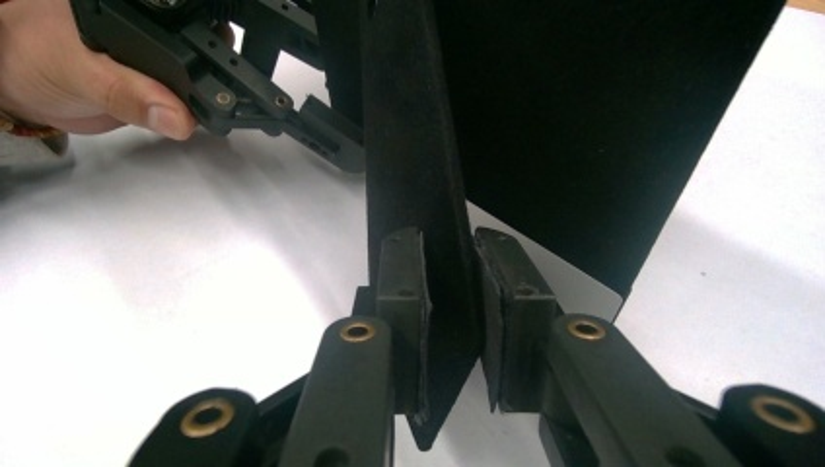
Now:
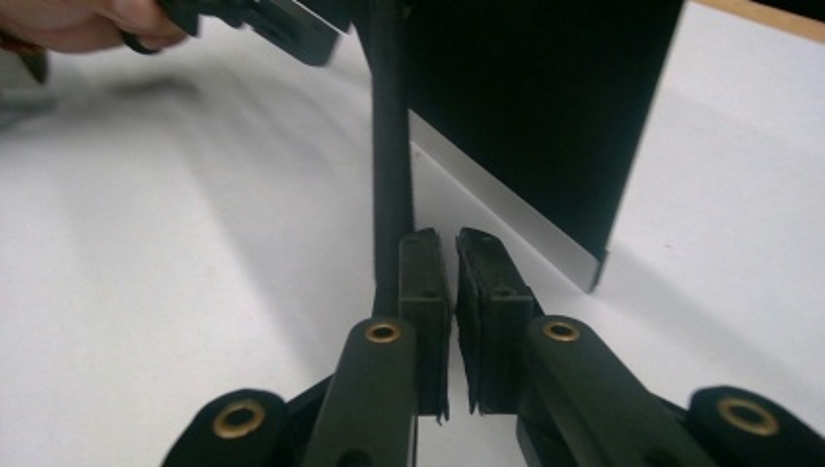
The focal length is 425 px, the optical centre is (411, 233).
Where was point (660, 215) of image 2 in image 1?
[691, 236]
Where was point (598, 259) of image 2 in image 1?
[622, 297]
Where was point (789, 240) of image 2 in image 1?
out of view
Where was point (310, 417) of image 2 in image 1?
on the gripper
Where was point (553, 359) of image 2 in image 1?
on the gripper
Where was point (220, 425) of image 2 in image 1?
on the gripper
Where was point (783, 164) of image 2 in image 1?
out of view
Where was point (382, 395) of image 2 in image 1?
on the gripper
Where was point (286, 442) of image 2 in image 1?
on the gripper
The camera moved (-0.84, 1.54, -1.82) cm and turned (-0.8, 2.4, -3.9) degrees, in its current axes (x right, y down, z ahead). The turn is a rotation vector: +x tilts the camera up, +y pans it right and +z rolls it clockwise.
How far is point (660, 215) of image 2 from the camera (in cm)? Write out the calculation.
Same point in image 1: (691, 236)
Lens distortion: small
Without the rotation = (691, 236) rotated by (0.8, -2.4, 3.9) degrees = (665, 248)
Shift in y = 248 - 215 = 33 px
Pixels from centre = 248 - 233 = 15 px
Depth = (focal length * move down - pixels from centre * move ahead) / shift = (425 * 1.54 - 15 * (-1.82)) / 33 = (654.5 - (-27.3)) / 33 = 681.8 / 33 = 20.7 cm
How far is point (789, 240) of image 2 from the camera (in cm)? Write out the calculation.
Same point in image 1: out of view, so can't triangulate
Estimated depth ≈ 18.8 cm
